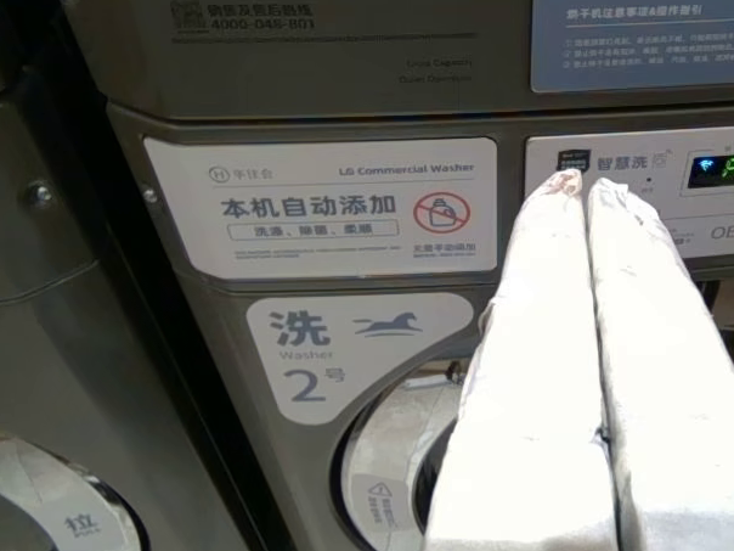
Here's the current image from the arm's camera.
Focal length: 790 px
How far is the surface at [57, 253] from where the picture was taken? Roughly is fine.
0.54 m.

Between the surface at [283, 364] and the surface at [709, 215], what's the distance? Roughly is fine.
0.31 m.

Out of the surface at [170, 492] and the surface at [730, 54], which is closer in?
The surface at [730, 54].

